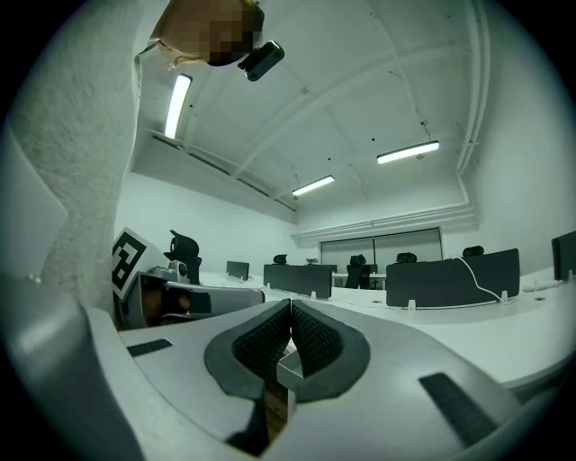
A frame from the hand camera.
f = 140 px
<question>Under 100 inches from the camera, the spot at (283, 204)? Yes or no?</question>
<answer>No</answer>
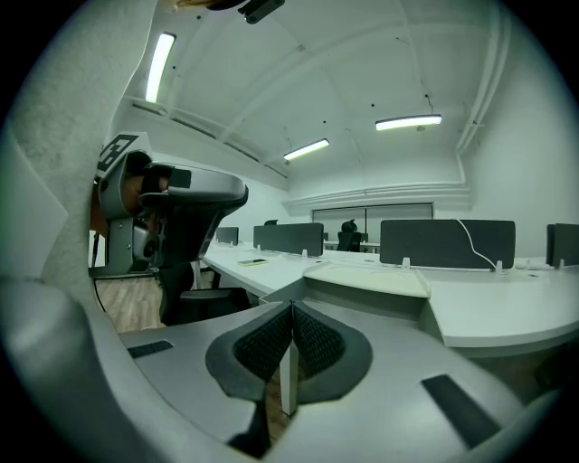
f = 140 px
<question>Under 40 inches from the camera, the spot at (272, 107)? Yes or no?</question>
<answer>No</answer>
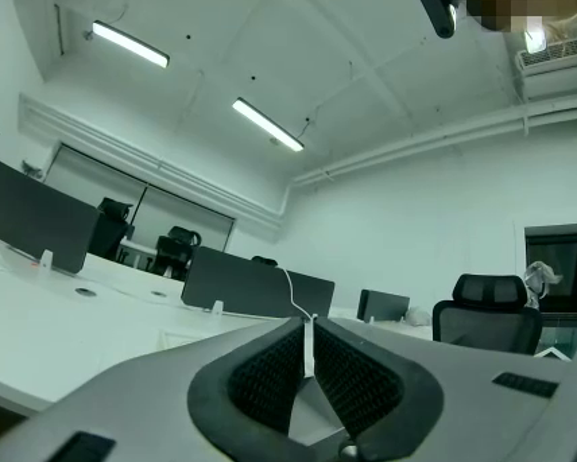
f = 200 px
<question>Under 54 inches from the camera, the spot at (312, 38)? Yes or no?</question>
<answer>No</answer>
